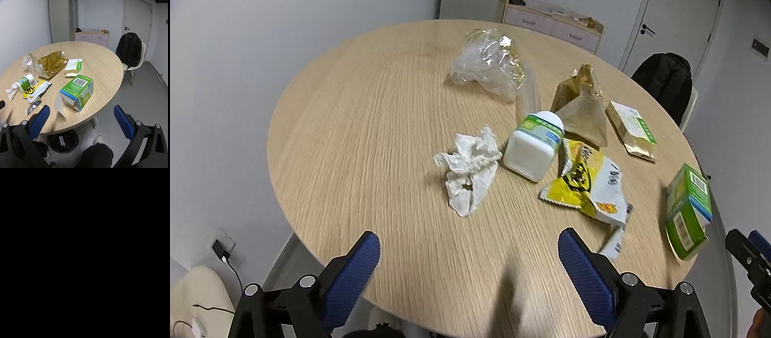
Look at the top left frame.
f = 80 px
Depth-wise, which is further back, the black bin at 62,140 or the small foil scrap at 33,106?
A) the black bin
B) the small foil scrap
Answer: A
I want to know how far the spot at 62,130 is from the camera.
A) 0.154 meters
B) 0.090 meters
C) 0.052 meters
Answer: A
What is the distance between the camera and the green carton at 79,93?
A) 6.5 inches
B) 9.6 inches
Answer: A
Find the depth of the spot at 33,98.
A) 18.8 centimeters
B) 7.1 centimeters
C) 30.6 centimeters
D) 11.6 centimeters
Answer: A
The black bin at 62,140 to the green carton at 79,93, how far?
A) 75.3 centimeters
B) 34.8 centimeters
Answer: A
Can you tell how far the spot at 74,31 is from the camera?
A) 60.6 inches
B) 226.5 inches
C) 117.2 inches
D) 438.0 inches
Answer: A
